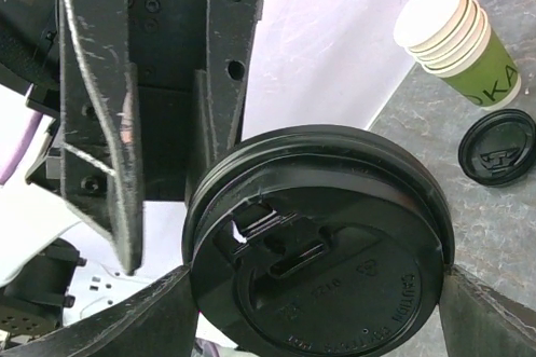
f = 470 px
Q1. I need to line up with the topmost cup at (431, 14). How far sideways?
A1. Lining my fingers up with the topmost cup at (431, 14) takes a sideways move of 118 mm right.

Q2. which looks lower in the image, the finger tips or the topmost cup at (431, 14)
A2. The finger tips are lower in the image.

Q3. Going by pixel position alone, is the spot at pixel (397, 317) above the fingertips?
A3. No.

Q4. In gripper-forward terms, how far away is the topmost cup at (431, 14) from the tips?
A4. The forward offset of the topmost cup at (431, 14) from the gripper's fingertips along the gripper's pointing direction is 406 mm.

